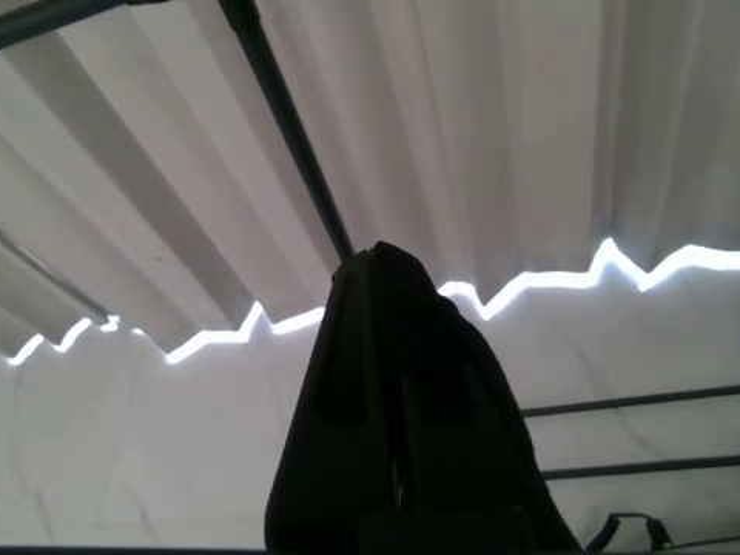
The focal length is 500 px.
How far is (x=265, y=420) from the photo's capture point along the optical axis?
1.349 m

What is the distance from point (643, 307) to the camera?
127.1 centimetres

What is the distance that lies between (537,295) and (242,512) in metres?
0.941

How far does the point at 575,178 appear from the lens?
3.576 feet

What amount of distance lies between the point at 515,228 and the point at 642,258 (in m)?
0.327

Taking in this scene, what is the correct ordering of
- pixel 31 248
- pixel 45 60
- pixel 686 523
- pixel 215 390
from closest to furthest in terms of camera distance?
1. pixel 45 60
2. pixel 686 523
3. pixel 31 248
4. pixel 215 390

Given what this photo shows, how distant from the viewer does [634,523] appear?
103.8cm

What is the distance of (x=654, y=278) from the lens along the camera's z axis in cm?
129.2

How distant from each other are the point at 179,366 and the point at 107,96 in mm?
863

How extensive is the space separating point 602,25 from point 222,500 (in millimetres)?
1310

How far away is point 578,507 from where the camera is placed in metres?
1.074

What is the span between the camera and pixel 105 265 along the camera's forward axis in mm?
1258

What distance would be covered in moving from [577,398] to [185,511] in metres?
1.015

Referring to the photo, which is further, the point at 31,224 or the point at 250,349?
the point at 250,349

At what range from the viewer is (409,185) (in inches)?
44.17

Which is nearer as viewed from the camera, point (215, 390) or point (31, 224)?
point (31, 224)

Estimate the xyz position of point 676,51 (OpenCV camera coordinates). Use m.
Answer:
(0.518, -0.384, 0.887)

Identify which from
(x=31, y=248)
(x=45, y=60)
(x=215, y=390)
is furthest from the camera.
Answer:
(x=215, y=390)

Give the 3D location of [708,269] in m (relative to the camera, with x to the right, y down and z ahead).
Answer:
(0.819, -0.020, 1.274)

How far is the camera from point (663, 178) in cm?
107.4

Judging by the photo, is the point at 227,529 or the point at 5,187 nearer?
the point at 5,187

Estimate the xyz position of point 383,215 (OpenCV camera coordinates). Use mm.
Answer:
(29, -144, 1170)

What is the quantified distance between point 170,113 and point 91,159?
0.208 m
